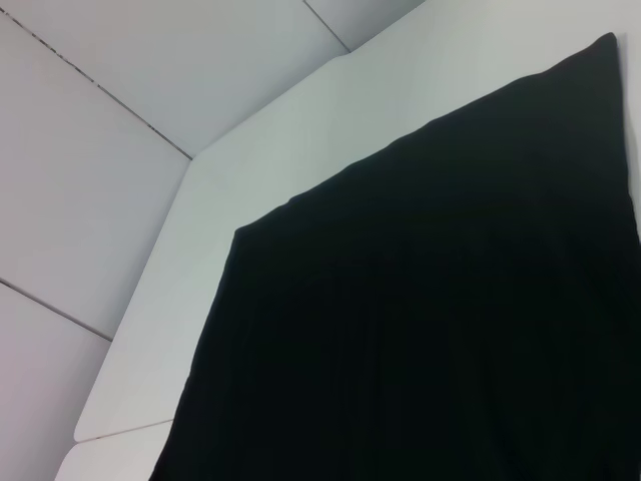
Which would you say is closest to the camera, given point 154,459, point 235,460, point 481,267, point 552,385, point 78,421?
point 552,385

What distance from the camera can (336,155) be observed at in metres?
0.802

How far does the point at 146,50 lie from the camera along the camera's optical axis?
3.584 ft

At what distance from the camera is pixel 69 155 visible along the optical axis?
3.644ft

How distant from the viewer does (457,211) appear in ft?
1.820

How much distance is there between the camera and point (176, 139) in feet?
4.155

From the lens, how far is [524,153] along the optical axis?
53.5cm

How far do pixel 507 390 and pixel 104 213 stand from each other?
0.905 metres

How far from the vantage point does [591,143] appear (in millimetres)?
486

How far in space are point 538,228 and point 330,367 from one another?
0.730ft

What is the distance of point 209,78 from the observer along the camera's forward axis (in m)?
1.122

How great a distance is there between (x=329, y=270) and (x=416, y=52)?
1.113 ft

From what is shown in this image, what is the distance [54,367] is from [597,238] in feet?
2.846

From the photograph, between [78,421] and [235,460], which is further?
[78,421]

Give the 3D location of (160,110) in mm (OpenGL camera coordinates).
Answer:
(-329, 260, -1205)

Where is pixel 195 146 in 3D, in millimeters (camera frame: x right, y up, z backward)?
(-276, 200, -1274)

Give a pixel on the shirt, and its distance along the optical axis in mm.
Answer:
[431,321], 502 mm

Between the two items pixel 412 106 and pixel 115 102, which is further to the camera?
pixel 115 102
